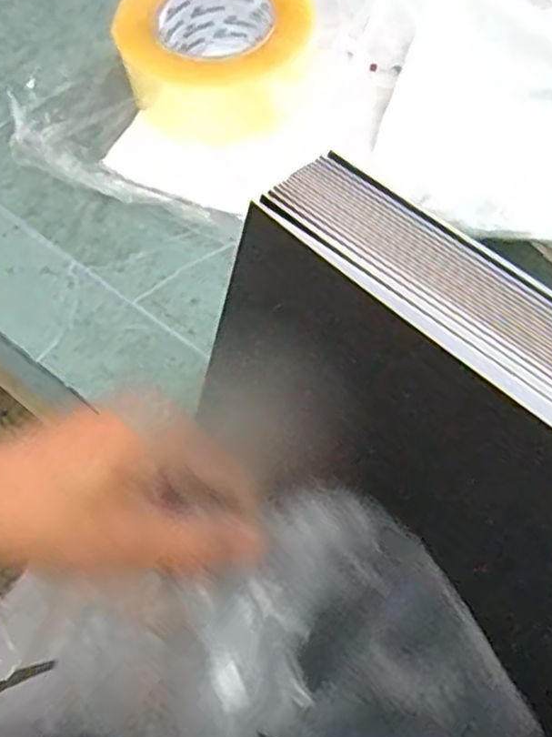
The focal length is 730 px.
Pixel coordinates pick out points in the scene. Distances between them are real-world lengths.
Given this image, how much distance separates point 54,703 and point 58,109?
385mm

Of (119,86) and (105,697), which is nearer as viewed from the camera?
(105,697)

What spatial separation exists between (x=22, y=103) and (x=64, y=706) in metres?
0.390

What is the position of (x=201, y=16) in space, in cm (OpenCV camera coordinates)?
(-5.2, -25.1, 52.7)

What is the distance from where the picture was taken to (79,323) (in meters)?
0.458

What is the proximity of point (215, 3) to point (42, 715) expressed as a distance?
45.5 centimetres

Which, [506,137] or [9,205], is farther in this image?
[9,205]

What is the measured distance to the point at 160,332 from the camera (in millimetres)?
449

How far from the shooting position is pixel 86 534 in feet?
0.810

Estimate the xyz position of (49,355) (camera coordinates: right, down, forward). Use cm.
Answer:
(-13.3, -0.8, 44.7)

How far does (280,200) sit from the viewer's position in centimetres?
26.0

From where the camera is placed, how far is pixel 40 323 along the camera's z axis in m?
0.461

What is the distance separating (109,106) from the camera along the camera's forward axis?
1.733ft

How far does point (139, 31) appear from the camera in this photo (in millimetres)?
494

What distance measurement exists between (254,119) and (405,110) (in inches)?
3.99

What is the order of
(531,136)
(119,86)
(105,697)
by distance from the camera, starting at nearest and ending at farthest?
(105,697) < (531,136) < (119,86)

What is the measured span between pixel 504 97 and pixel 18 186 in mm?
321

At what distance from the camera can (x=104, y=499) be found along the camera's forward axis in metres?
0.248

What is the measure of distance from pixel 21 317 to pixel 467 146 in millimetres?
290

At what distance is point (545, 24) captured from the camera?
385mm

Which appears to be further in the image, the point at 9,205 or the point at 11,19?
the point at 11,19

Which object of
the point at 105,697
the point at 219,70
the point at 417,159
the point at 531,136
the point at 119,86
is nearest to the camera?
the point at 105,697

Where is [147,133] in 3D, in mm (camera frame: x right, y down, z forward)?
(-87, -162, 513)
